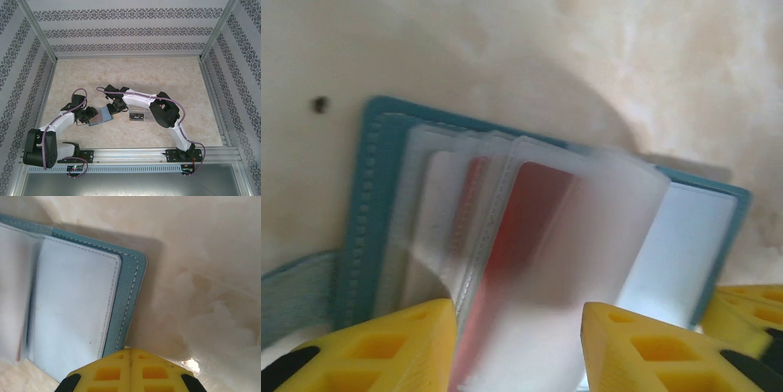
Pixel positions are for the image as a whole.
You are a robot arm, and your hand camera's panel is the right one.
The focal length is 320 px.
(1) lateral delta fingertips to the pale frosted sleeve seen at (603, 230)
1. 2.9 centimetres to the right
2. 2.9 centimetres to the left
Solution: 1.
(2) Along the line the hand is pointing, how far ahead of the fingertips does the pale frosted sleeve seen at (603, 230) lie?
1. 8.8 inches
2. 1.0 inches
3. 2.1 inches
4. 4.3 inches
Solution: 2.
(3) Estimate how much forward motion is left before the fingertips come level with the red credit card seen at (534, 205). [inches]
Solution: 0.8 inches
